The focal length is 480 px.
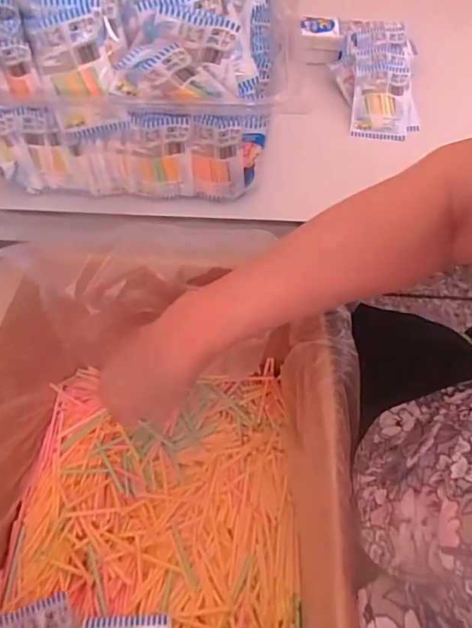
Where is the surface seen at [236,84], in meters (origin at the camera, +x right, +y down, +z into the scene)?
(0.000, -0.206, 0.407)

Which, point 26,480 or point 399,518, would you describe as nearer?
point 399,518

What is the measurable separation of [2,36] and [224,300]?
0.254 meters

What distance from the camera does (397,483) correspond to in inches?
12.26

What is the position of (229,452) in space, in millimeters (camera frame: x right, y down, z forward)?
(-8, 135, 494)

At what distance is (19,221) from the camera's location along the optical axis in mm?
528

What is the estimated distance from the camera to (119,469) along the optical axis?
0.505 metres

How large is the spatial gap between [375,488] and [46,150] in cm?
40.1

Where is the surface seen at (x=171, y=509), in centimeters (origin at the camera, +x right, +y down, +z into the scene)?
(-6.3, 18.5, 47.9)

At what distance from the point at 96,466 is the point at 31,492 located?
0.065 metres

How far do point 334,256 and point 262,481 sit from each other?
0.254 m

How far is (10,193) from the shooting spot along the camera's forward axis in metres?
0.483

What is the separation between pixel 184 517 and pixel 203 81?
1.292ft

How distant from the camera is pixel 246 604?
0.420 m

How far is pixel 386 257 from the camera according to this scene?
0.315 meters

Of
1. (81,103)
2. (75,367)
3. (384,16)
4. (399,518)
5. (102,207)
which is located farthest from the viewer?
(384,16)

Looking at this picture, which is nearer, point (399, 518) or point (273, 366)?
point (399, 518)

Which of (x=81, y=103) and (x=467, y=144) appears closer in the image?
(x=467, y=144)

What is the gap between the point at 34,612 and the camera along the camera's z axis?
1.233 ft

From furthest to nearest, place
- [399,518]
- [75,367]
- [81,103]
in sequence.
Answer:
1. [75,367]
2. [81,103]
3. [399,518]

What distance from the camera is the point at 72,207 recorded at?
48.8cm

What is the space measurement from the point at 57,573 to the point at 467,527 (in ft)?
1.215

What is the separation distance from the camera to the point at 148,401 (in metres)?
0.394
